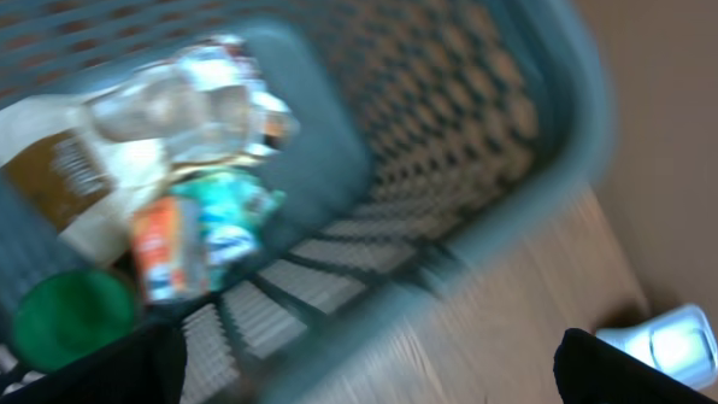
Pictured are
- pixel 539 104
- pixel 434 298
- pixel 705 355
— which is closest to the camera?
pixel 434 298

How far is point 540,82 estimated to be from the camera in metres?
0.22

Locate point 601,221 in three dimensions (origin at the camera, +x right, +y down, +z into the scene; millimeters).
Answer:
(379, 30, 599)

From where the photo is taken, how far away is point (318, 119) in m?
0.43

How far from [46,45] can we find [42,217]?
133 mm

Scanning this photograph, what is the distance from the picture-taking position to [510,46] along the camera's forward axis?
23.1cm

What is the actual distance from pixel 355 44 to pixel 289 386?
1.022ft

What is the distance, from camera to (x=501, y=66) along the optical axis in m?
0.24

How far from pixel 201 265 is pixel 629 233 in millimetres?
623

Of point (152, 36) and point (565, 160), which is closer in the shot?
point (565, 160)

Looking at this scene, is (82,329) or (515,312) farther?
(515,312)

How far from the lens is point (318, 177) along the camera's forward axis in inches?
16.53

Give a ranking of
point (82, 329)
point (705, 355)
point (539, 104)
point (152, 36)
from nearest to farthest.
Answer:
1. point (539, 104)
2. point (82, 329)
3. point (152, 36)
4. point (705, 355)

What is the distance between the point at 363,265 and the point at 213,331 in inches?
4.50

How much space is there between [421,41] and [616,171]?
0.45 metres

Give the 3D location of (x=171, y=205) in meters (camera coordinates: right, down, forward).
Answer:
(-0.143, 0.003, 0.301)

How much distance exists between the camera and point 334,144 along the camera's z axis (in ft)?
1.41

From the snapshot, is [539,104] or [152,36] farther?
[152,36]

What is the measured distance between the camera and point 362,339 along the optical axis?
0.15 meters

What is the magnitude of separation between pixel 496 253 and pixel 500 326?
375mm

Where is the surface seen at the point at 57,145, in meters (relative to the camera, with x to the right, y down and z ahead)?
(-0.242, -0.045, 0.316)

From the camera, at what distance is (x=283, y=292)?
10.42 inches

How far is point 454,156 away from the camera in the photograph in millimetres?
322
